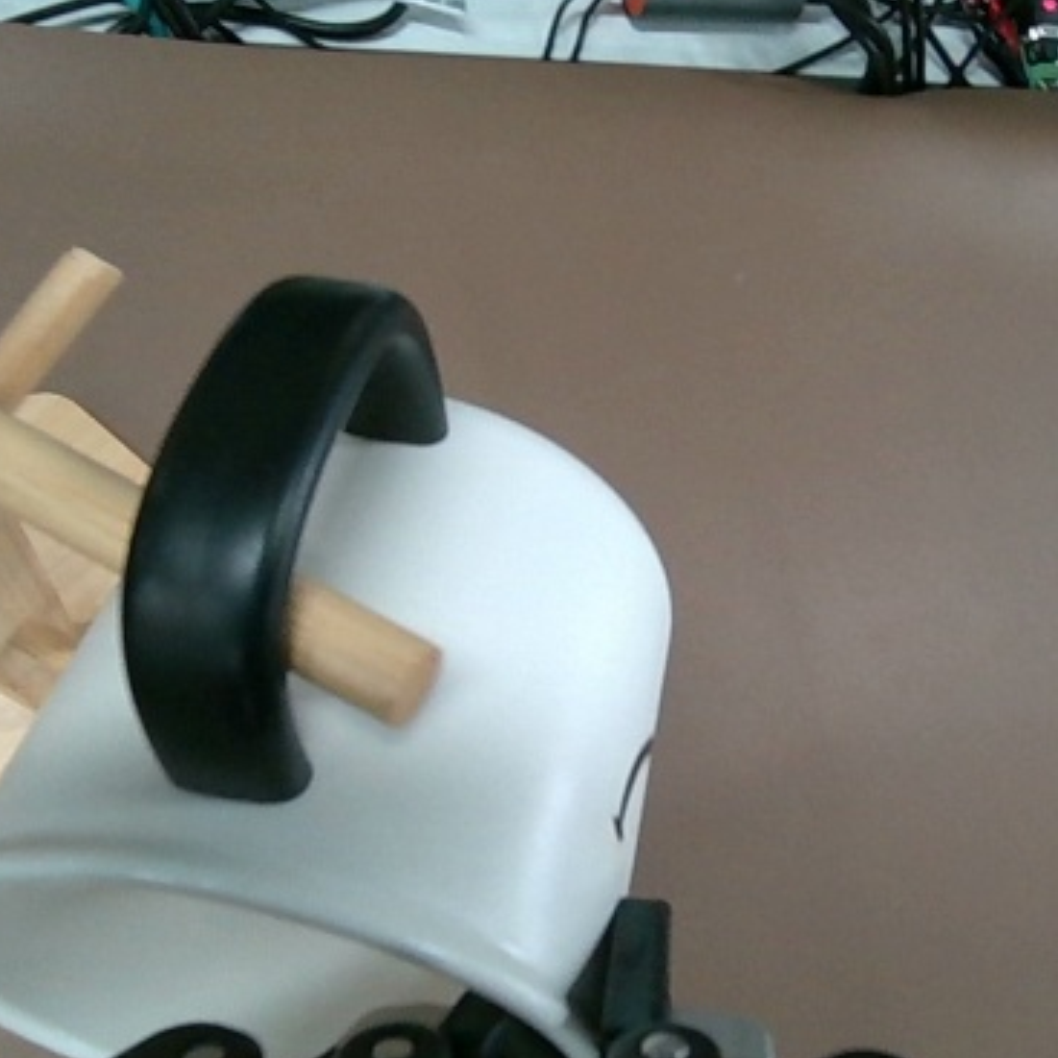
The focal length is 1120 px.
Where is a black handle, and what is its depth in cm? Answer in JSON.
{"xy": [324, 353], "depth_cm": 12.3}
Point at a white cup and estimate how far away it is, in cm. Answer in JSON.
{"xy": [454, 857], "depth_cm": 13.9}
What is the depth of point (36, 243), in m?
0.432
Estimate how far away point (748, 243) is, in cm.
55.4
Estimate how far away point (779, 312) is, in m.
0.552
